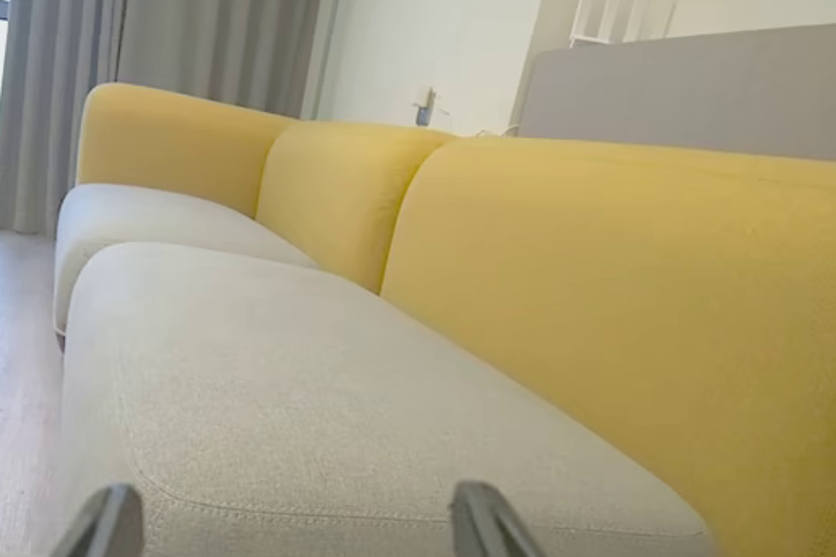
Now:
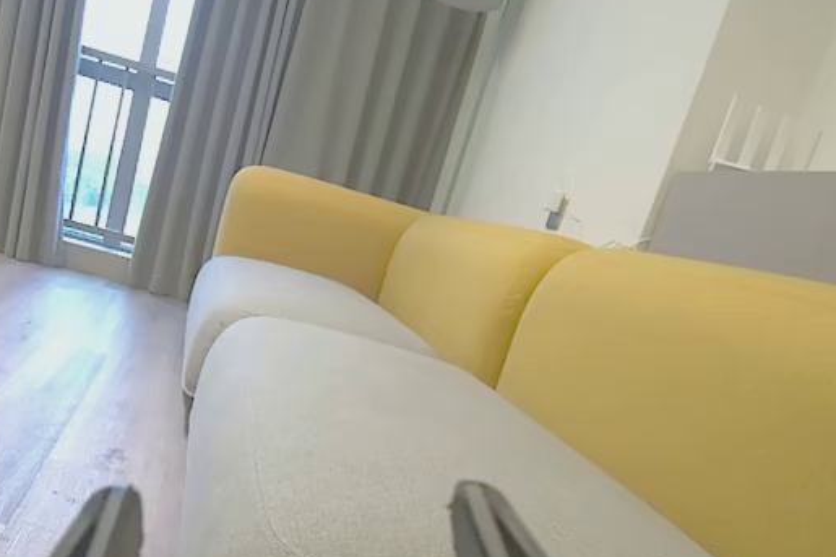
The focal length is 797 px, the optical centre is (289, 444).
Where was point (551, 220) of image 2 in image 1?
[420, 115]
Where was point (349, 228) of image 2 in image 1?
[215, 142]
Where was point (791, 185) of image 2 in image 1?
[650, 55]
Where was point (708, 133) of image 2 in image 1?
[566, 10]
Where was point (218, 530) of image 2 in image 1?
[83, 474]
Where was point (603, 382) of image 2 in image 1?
[482, 274]
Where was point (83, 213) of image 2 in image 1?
out of view
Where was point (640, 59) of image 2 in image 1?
out of view
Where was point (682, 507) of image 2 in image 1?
[569, 391]
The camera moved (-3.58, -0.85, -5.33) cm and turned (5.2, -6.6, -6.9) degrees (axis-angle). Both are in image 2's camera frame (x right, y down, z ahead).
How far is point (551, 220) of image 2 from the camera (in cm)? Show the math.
In image 1: (420, 115)
Lens distortion: small
Without the rotation = (420, 115) rotated by (-5.2, 6.6, 6.9) degrees = (545, 212)
Shift in y = 212 - 220 = -8 px, too small to triangulate
Depth by eye ~ 234.7 cm
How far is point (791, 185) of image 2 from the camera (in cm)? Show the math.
In image 1: (650, 55)
Lens distortion: too large to triangulate
Depth by eye ~ 142.5 cm
